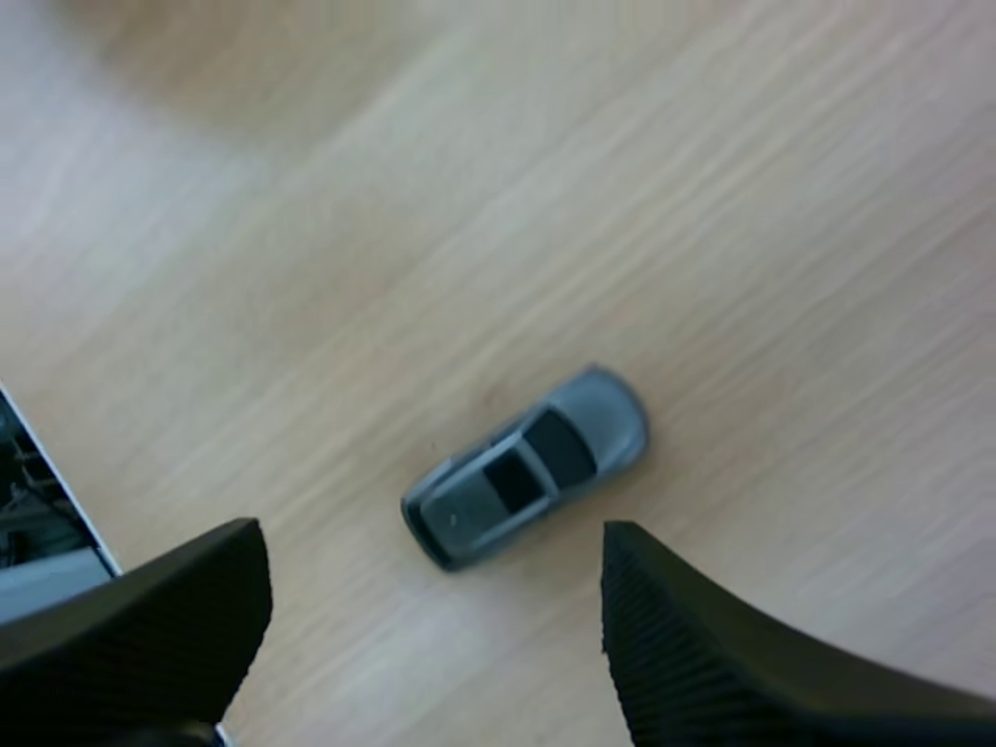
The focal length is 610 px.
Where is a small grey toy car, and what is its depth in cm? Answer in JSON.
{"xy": [582, 434], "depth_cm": 14.7}
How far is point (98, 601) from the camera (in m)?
0.077
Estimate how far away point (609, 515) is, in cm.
16.2
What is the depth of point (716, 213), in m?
0.162
